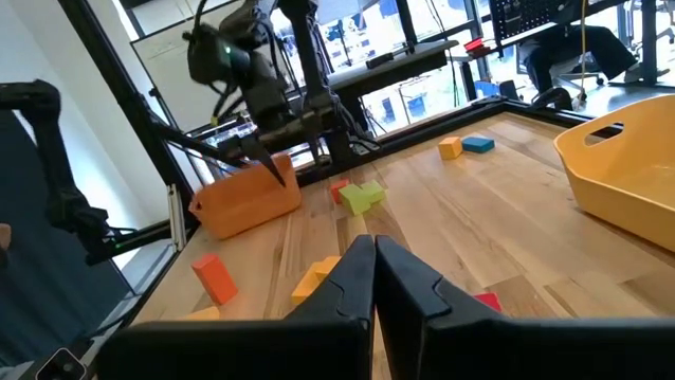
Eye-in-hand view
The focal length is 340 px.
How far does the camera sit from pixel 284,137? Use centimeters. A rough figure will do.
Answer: approximately 51 cm
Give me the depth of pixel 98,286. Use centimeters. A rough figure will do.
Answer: approximately 225 cm
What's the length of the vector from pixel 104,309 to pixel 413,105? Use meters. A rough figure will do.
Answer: approximately 2.85 m
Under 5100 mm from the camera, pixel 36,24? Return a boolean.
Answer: true
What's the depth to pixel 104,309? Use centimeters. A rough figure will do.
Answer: approximately 223 cm
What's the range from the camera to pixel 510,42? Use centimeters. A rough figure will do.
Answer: approximately 217 cm
